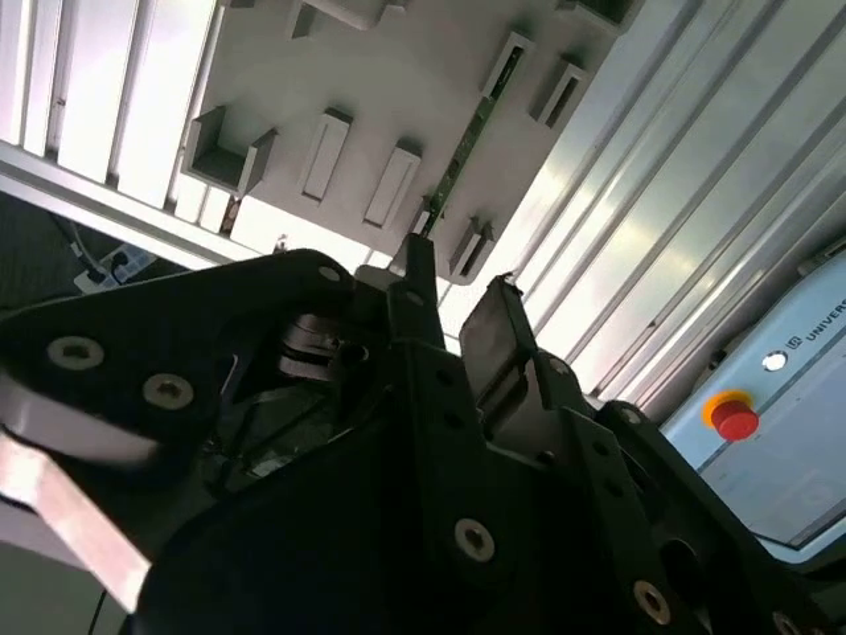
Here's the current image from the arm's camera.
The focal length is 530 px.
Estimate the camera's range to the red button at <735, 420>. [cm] 37.2 centimetres
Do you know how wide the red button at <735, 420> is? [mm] 30 millimetres
